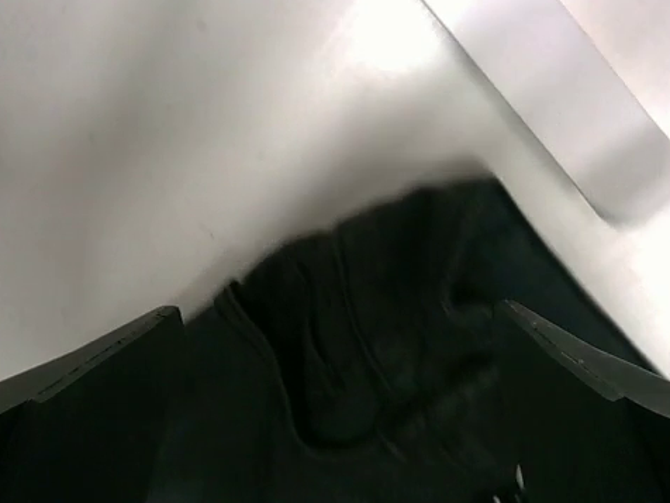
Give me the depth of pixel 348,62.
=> 20.1 centimeters.
